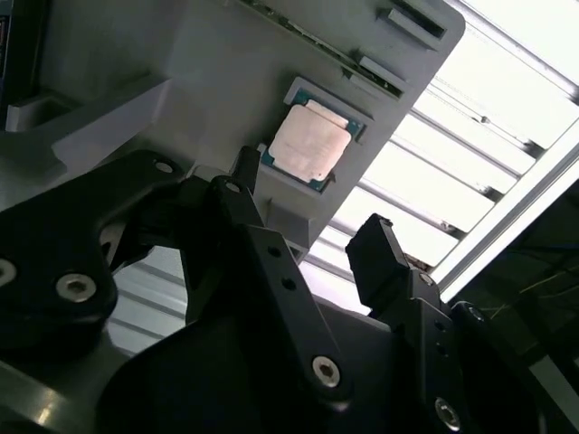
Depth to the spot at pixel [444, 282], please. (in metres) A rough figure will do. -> It's roughly 0.31 m from the lens.
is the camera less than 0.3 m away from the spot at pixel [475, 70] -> yes
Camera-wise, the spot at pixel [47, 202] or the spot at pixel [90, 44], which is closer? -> The spot at pixel [47, 202], it seems.
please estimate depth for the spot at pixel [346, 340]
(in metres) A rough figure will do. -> That's 0.08 m.
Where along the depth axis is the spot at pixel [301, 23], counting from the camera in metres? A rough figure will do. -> It's about 0.21 m away.
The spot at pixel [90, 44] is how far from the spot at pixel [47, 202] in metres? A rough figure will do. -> Looks like 0.19 m.
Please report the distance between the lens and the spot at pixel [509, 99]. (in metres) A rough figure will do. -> Around 0.23 m.
